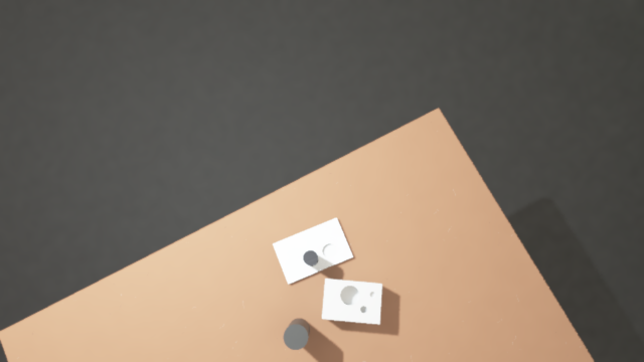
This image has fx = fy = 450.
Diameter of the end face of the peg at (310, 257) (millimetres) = 22
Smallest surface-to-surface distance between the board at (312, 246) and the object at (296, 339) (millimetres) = 52
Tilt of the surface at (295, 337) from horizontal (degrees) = 0
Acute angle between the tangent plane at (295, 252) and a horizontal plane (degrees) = 0
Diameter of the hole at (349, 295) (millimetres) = 28
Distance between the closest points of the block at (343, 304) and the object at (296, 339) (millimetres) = 23
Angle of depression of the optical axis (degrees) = 78
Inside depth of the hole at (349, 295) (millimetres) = 31
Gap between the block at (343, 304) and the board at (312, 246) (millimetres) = 14
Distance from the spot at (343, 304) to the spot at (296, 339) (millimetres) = 85
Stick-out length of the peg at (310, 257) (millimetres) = 58
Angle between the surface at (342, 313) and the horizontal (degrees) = 0
